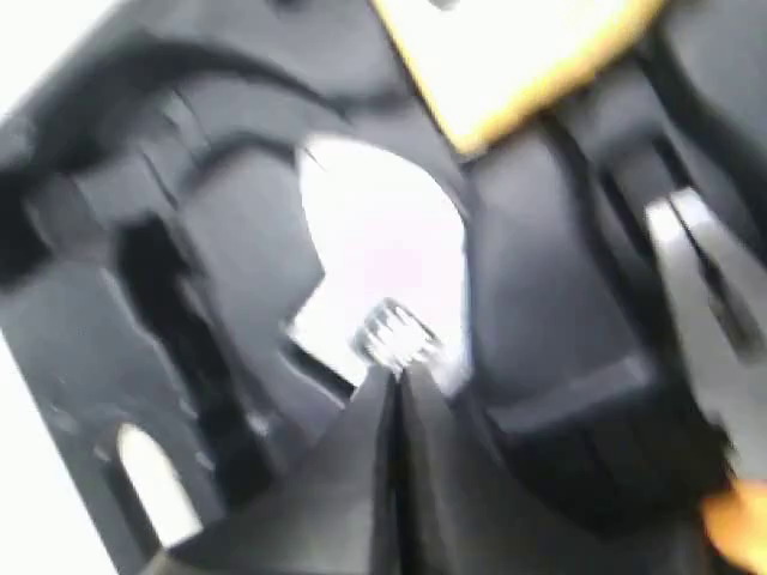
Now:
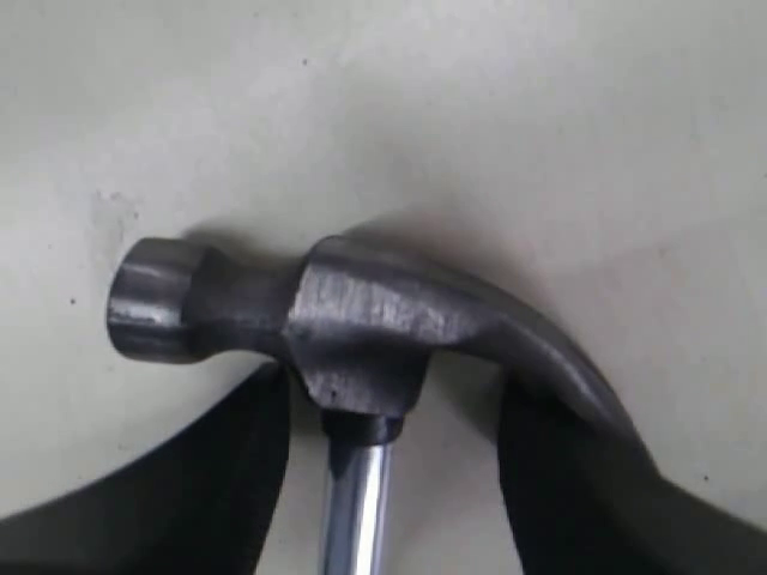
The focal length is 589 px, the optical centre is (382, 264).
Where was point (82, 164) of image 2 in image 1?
out of view
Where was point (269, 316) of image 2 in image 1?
out of view
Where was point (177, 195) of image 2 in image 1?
out of view
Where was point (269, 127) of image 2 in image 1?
out of view
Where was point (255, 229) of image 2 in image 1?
out of view
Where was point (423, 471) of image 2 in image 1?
out of view
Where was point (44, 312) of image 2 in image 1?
out of view
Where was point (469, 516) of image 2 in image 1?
out of view
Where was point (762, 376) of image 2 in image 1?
out of view
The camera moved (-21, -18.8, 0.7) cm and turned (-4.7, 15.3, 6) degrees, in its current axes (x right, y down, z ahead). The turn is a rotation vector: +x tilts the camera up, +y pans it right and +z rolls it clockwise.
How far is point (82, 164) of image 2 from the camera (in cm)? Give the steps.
Same point in image 1: out of view, so can't triangulate
Estimated depth: about 11.6 cm
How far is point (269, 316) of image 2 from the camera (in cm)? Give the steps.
Same point in image 1: out of view, so can't triangulate
Estimated depth: about 10.0 cm
